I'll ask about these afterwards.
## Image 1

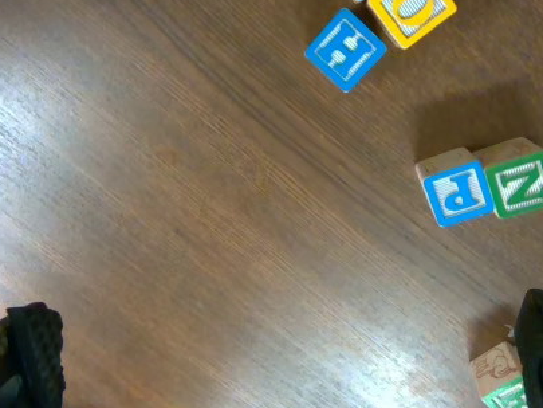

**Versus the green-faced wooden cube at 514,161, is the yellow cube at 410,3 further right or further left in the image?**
Left.

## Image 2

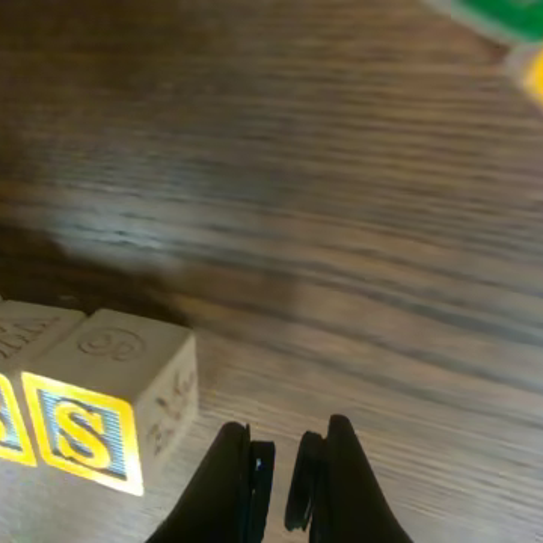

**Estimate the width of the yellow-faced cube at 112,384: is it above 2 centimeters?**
Yep.

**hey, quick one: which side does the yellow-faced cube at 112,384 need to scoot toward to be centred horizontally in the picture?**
Right.

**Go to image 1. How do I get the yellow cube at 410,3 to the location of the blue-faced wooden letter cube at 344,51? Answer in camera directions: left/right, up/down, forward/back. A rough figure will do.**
Left by 3 centimeters; down by 2 centimeters; forward by 1 centimeter.

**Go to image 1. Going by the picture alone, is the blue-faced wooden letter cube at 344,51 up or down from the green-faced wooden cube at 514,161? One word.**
Up.

